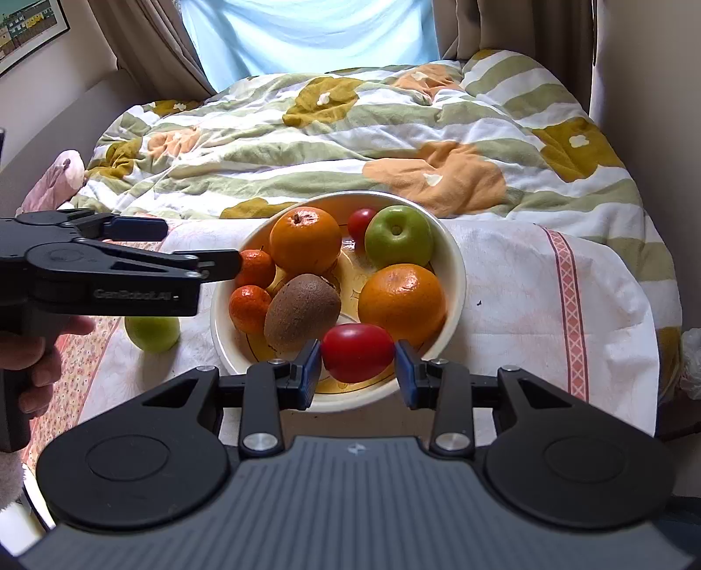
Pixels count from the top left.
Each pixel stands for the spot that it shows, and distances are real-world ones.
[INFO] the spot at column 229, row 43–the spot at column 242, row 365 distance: 1.64 metres
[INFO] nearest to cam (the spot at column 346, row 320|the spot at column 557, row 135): The spot at column 346, row 320
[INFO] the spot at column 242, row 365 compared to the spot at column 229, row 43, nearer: The spot at column 242, row 365
